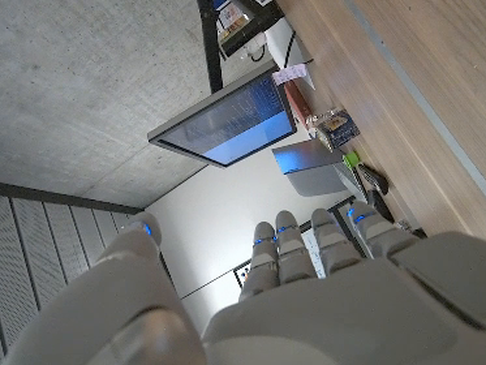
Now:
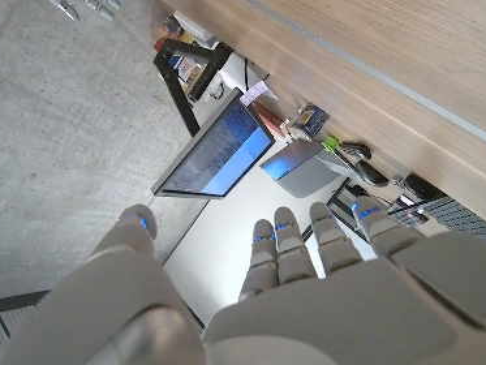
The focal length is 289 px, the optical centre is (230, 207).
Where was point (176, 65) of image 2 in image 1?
[220, 7]
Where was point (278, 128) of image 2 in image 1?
[304, 119]
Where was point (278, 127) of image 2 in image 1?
[304, 117]
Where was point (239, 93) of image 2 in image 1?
[274, 66]
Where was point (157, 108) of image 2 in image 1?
[188, 46]
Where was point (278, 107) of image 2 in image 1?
[311, 97]
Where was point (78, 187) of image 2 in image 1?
[83, 97]
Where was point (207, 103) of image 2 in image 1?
[242, 62]
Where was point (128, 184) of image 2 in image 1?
[135, 114]
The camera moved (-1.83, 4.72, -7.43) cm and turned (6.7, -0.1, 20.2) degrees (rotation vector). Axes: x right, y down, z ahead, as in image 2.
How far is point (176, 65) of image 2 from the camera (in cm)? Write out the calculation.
Match in image 1: (220, 7)
Lens distortion: small, but non-square pixels can throw off triangulation
Depth ≈ 122.6 cm
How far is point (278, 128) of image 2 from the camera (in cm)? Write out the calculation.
Match in image 1: (304, 119)
Lens distortion: small, but non-square pixels can throw off triangulation
Depth ≈ 142.4 cm
